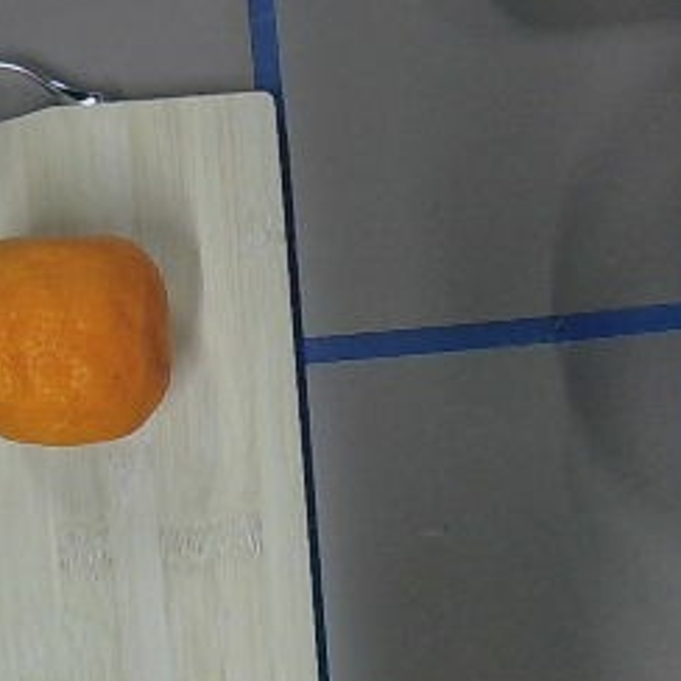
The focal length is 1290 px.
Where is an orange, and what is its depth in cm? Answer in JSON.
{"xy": [62, 322], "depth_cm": 40.4}
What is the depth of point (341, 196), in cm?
47.7
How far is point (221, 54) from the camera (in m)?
0.469
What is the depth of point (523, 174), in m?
0.475
